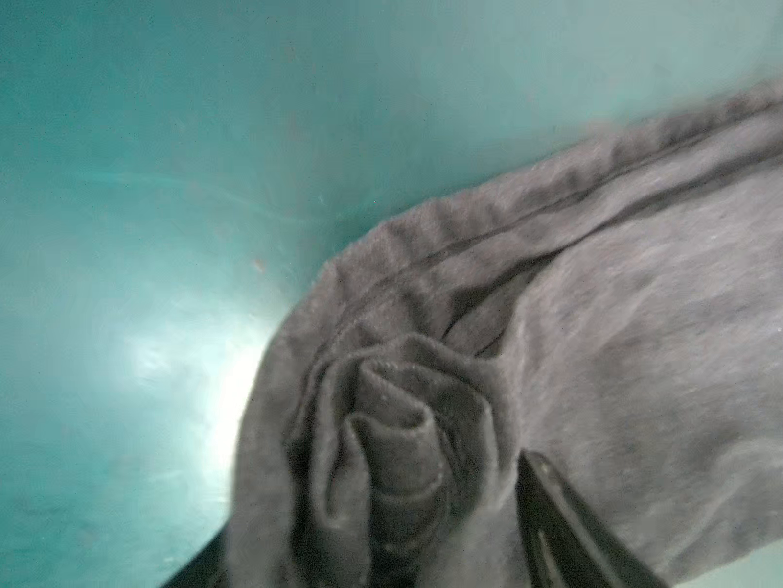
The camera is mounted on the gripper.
### For this frame, decide whether the end effector is aligned with the grey fabric at pixel column 632, row 311 to within 4 centimetres.
no

